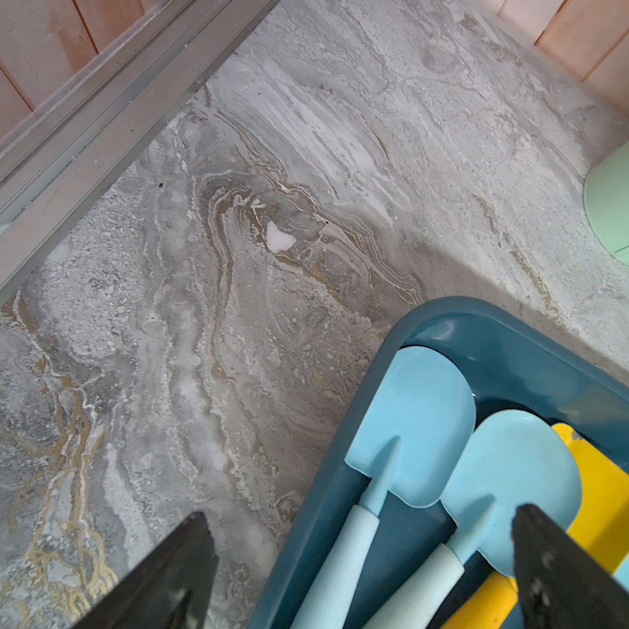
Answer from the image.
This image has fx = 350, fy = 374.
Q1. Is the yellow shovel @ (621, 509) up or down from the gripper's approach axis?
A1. Down.

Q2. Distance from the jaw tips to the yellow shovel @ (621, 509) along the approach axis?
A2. About 3.3 inches.

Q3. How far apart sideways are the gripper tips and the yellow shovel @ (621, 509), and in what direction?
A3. 6.4 inches to the right.

